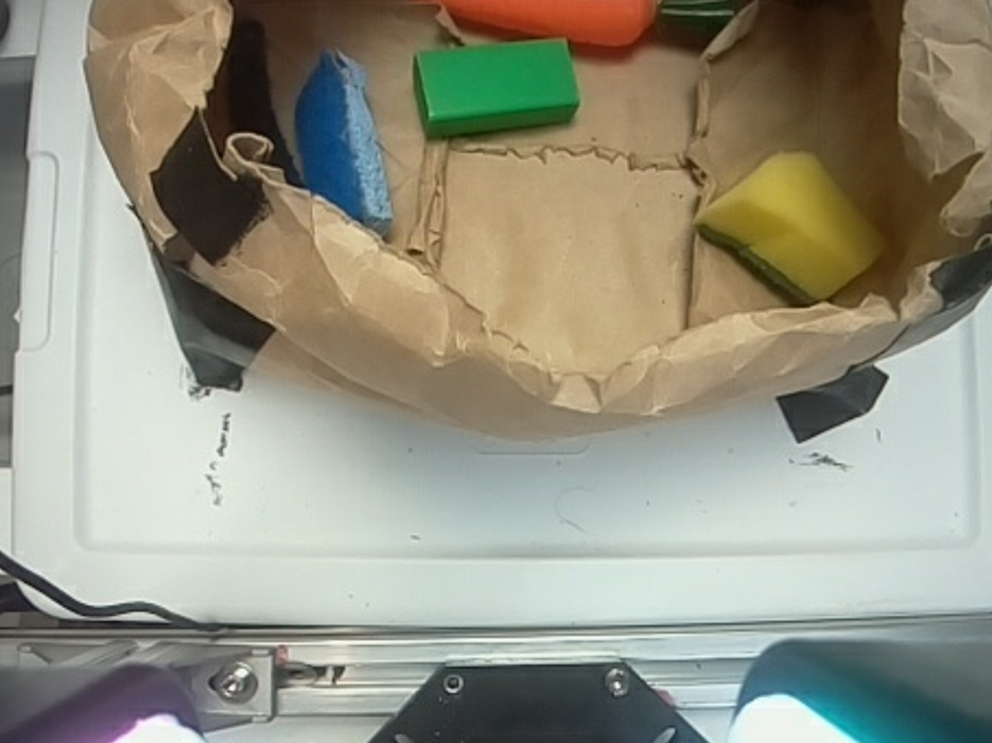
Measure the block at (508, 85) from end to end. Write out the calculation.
Actual size ≈ 6.2 cm
Opposite edges: (419, 97), (575, 77)
Size in the image = √((575 - 419)² + (97 - 77)²) = 157 px
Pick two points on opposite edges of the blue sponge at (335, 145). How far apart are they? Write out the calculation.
Actual size ≈ 3.0 cm
Opposite edges: (299, 153), (376, 138)
Size in the image = √((376 - 299)² + (153 - 138)²) = 78 px
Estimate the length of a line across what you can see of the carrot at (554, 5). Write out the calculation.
Actual size ≈ 11.3 cm
Opposite edges: (442, 5), (735, 5)
Size in the image = 735 - 442 = 293 px
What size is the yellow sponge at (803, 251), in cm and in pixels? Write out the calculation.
Actual size ≈ 5.4 cm
Opposite edges: (744, 179), (837, 292)
Size in the image = √((837 - 744)² + (292 - 179)²) = 146 px
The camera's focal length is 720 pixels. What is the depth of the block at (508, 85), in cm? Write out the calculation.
Depth = focal length × actual size / size in the image = 720 × 6.2 / 157 = 28.4 cm
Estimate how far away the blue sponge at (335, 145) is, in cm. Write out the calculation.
Depth = focal length × actual size / size in the image = 720 × 3.0 / 78 = 27.7 cm
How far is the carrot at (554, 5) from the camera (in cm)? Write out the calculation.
Depth = focal length × actual size / size in the image = 720 × 11.3 / 293 = 27.8 cm
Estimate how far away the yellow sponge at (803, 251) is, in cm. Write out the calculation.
Depth = focal length × actual size / size in the image = 720 × 5.4 / 146 = 26.6 cm
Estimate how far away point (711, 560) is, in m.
0.28
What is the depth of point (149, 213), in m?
0.18
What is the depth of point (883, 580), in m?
0.28
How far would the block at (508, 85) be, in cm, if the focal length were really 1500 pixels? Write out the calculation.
Depth = focal length × actual size / size in the image = 1500 × 6.2 / 157 = 59.2 cm
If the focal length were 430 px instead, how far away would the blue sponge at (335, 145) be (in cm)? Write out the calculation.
Depth = focal length × actual size / size in the image = 430 × 3.0 / 78 = 16.5 cm
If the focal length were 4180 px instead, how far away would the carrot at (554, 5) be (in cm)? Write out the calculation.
Depth = focal length × actual size / size in the image = 4180 × 11.3 / 293 = 161.2 cm
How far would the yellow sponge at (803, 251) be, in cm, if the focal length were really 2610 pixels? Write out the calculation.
Depth = focal length × actual size / size in the image = 2610 × 5.4 / 146 = 96.5 cm
